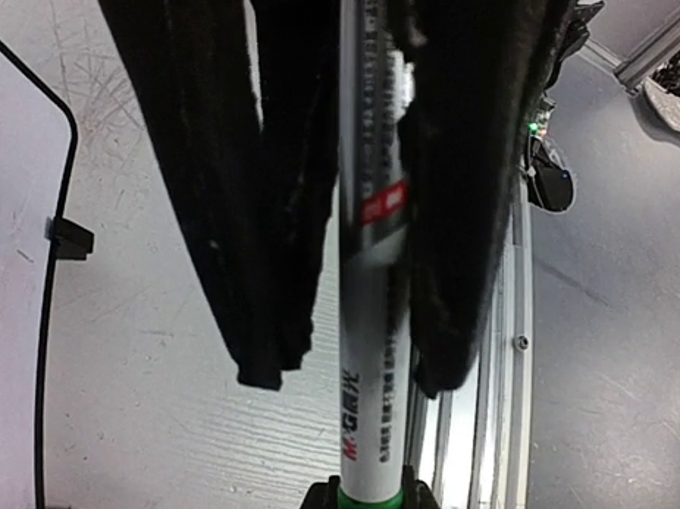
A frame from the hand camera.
Which one's nearer, the spot at pixel (141,433) or the spot at pixel (357,294)?
The spot at pixel (357,294)
Range to the spot at pixel (65,349)? Give it in cm.
Approximately 26.0 cm
If I'm looking through this camera, how far away is the spot at pixel (58,119)? Give it in cm.
Approximately 26.7 cm
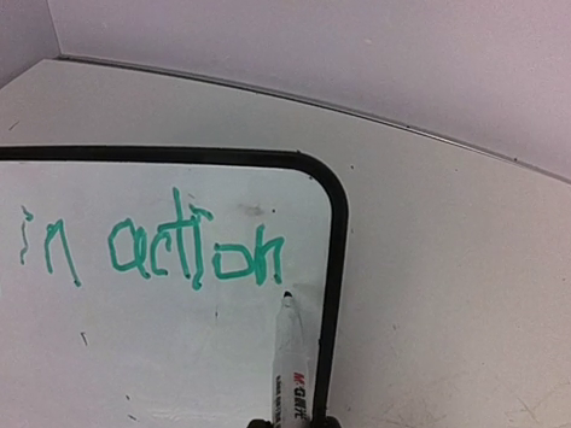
Which one's nearer, the spot at pixel (266,392) or the spot at pixel (356,357)?
The spot at pixel (266,392)
Range to the spot at pixel (558,281)? Give it in cm.
Approximately 33.9 cm
If I'm looking through this camera, how far away is the spot at pixel (23,193)? Give it in cm.
Approximately 14.2 cm
